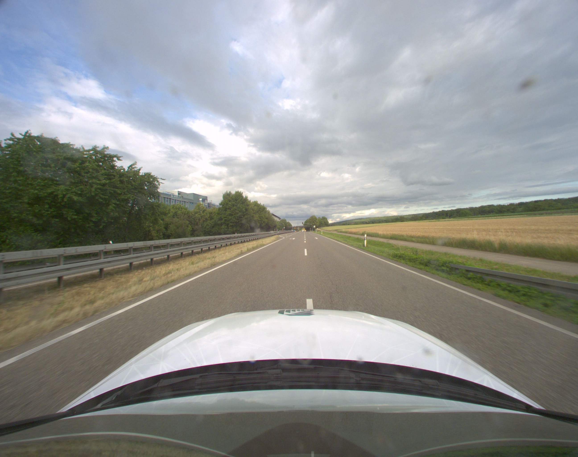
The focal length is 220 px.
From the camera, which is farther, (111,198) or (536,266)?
(111,198)

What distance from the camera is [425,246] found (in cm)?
2144

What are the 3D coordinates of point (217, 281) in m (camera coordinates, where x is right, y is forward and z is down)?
(-2.23, 6.42, 1.58)

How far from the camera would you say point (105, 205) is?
20.1 metres

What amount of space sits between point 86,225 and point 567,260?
32709mm

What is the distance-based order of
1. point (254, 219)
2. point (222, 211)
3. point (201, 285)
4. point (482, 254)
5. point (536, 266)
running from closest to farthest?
point (201, 285)
point (536, 266)
point (482, 254)
point (222, 211)
point (254, 219)

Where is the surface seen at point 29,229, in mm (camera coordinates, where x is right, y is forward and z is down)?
(-18773, 15413, 193)

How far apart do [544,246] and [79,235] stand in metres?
34.1

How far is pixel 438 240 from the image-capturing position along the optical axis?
22.0m

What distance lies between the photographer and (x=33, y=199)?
15635 mm

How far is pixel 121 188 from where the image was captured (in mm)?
20700

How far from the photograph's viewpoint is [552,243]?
12.4 m

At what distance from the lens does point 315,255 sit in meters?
12.4

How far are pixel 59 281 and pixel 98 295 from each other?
238 centimetres

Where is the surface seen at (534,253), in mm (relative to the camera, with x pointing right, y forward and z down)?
(14226, 12720, 1524)

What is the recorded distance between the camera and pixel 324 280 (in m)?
6.33

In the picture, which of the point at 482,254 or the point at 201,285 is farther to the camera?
the point at 482,254

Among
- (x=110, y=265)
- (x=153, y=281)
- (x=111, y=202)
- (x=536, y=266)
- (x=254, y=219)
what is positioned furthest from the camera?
(x=254, y=219)

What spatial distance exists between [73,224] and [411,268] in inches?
1016

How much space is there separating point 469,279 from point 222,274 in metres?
7.45

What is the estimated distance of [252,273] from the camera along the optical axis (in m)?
7.44

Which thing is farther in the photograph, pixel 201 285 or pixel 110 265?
pixel 110 265

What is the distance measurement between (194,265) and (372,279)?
7274 mm
